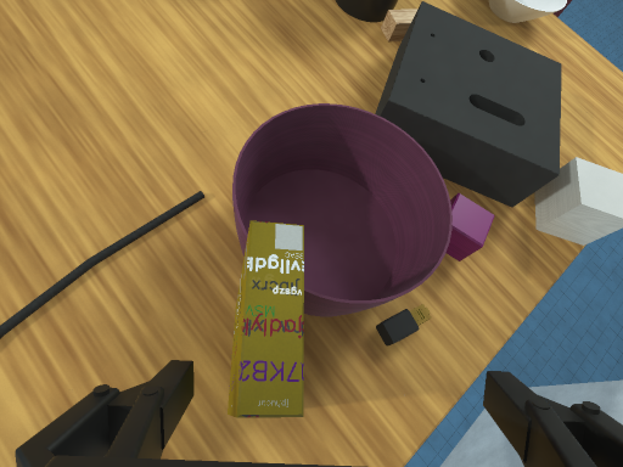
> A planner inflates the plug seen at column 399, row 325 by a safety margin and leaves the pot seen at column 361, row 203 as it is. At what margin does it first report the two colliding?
0.5 inches
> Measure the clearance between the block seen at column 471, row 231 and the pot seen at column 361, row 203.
0.8 inches
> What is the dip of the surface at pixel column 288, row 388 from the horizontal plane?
0°
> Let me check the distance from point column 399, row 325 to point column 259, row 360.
6.4 inches
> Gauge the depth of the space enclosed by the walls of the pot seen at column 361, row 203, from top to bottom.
2.6 inches
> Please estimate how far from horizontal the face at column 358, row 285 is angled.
0°
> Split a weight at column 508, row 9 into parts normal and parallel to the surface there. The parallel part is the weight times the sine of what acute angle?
51°
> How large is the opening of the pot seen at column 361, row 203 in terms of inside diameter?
5.3 inches
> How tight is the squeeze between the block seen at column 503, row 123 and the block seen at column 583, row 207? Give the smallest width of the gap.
0.8 inches
